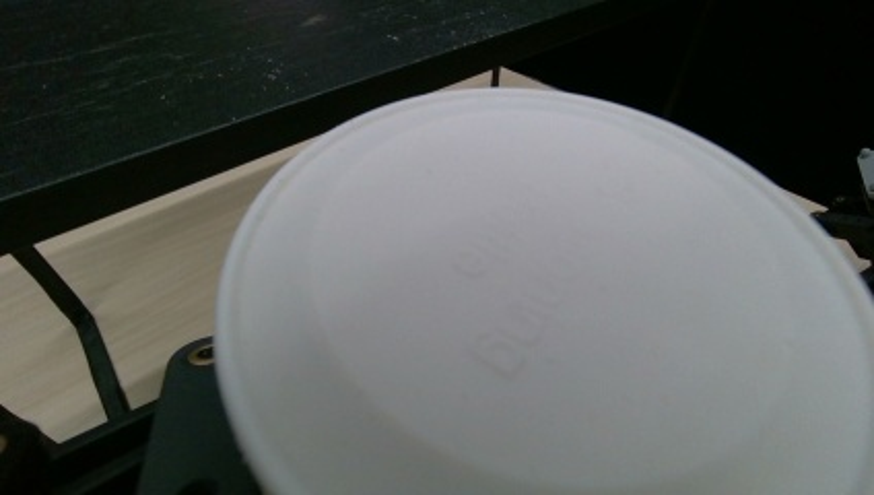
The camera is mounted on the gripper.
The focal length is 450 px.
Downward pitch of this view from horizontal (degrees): 45
